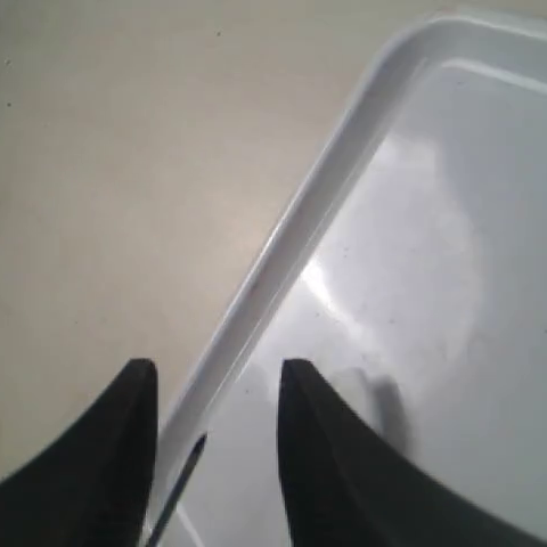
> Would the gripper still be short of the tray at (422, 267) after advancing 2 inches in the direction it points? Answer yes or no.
Yes.
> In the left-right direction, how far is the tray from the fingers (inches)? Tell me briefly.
Approximately 2.9 inches to the right.
